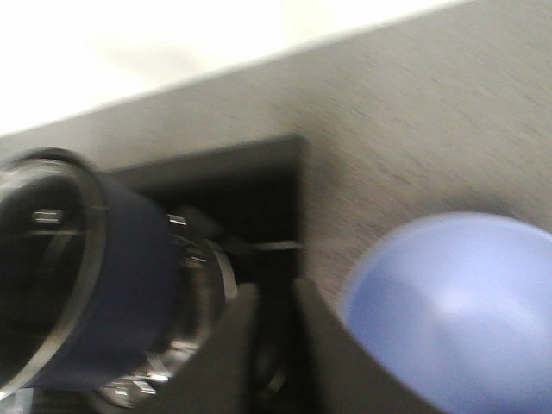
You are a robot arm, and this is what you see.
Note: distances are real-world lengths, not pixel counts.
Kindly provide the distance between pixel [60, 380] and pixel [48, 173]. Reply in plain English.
Measured in 3D, the distance from pixel [60, 380] to pixel [48, 173] is 152 millimeters.
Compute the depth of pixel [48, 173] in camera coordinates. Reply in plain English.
The range from the camera to pixel [48, 173] is 328 millimeters.
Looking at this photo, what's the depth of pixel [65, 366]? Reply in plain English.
Along the camera's viewing axis, pixel [65, 366] is 257 millimeters out.
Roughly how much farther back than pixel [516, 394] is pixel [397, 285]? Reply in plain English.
The range offset of pixel [397, 285] beyond pixel [516, 394] is 48 millimeters.
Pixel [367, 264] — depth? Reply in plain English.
The range from the camera to pixel [367, 264] is 271 millimeters.
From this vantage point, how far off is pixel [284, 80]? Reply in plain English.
The range from the camera to pixel [284, 80] is 466 millimeters.
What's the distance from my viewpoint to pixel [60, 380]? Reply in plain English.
Looking through the camera, pixel [60, 380] is about 265 millimeters away.
